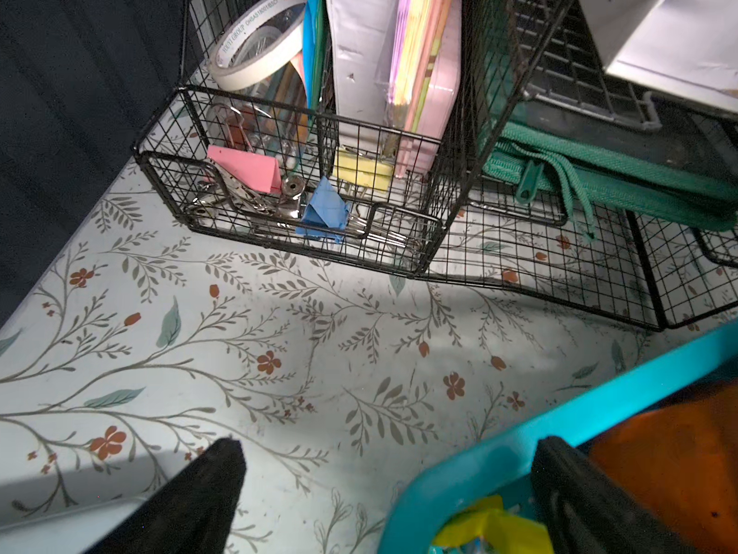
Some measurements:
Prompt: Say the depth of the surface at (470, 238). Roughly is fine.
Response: Close to 27 cm.

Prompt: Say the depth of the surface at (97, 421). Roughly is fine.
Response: Close to 19 cm.

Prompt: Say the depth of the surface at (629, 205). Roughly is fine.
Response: Close to 17 cm.

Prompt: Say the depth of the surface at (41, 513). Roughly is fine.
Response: Close to 17 cm.

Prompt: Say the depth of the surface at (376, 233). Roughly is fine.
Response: Close to 26 cm.

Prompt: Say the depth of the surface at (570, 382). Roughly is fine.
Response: Close to 23 cm.

